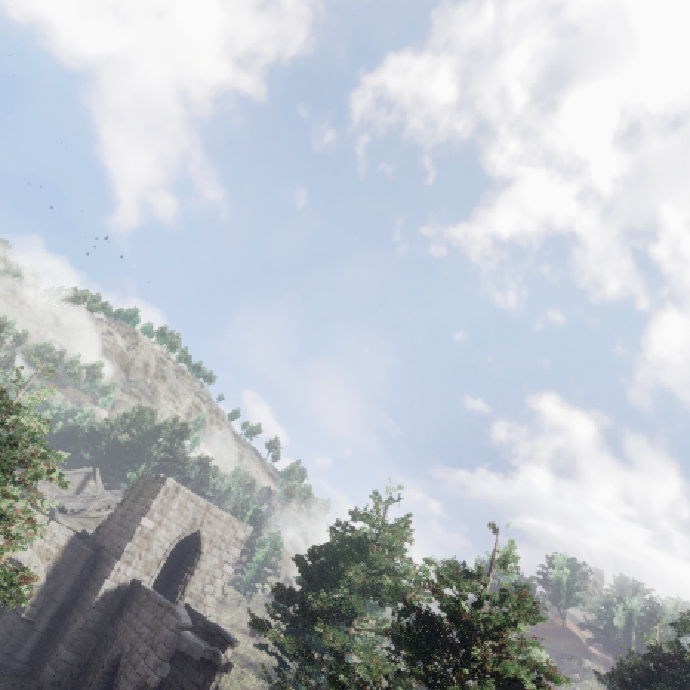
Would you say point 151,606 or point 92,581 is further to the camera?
point 92,581

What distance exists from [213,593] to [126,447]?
3866 centimetres

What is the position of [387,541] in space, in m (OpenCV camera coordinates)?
(1.50, 7.41, 18.86)

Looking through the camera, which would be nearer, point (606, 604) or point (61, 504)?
point (61, 504)

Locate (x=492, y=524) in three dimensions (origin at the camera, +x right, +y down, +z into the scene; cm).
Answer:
(343, 424, 1197)

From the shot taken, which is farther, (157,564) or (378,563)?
(157,564)

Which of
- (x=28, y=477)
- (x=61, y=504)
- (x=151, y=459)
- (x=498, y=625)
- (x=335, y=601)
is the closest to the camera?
(x=498, y=625)

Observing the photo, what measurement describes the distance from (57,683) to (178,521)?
7.63 m

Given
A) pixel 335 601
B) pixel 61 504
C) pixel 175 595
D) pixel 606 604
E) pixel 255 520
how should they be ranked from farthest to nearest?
1. pixel 606 604
2. pixel 255 520
3. pixel 61 504
4. pixel 175 595
5. pixel 335 601

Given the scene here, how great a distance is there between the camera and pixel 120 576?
22338 millimetres

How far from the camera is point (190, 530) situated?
2477 cm

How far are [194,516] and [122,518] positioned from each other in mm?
3933

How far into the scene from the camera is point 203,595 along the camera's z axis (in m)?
24.9

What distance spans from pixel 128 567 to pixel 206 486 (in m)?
55.3

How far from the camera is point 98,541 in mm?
25382

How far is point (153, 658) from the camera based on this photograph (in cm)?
1797

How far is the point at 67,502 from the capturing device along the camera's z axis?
107 ft

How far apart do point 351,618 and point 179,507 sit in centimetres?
1128

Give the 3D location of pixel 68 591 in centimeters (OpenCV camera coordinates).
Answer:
(-1347, 1192, 2288)

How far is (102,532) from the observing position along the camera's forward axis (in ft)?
84.4

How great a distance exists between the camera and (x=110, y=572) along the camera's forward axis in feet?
72.3

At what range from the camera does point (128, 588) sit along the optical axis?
22.5m

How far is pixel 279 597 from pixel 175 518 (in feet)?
31.0
